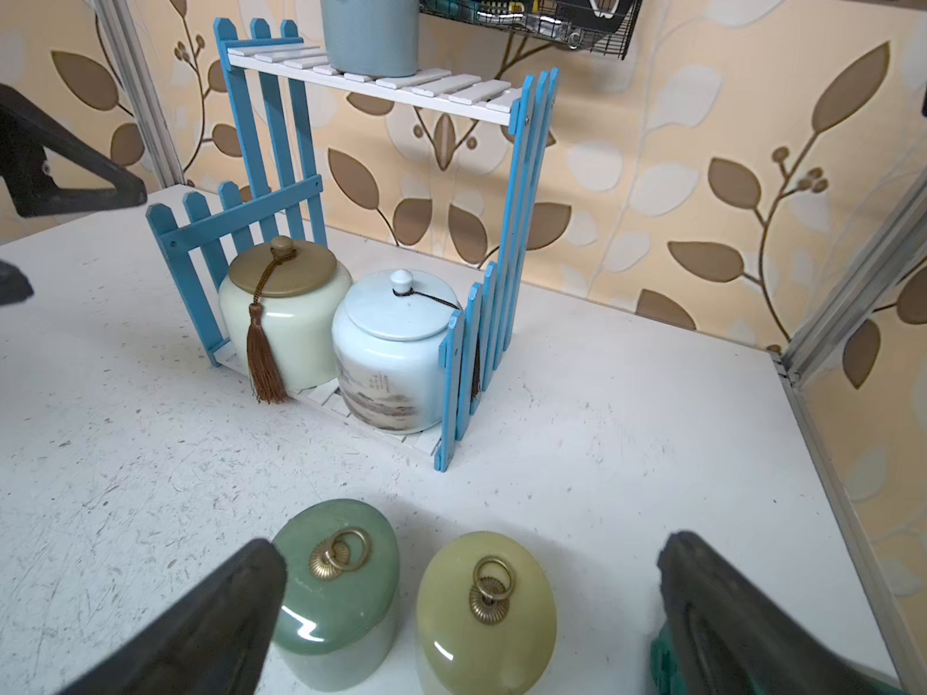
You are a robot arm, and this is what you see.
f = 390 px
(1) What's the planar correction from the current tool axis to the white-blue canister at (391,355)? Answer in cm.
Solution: 6.0 cm left; 6.0 cm down
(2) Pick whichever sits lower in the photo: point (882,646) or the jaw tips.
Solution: point (882,646)
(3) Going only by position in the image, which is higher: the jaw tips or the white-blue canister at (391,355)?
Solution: the white-blue canister at (391,355)
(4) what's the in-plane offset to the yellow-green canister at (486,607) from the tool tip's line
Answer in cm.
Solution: 1.0 cm right; 12.7 cm down
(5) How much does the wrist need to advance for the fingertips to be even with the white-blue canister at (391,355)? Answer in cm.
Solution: 20.7 cm
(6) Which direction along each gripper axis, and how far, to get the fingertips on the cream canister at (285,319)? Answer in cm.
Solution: 16.7 cm left; 5.5 cm down; 26.1 cm forward
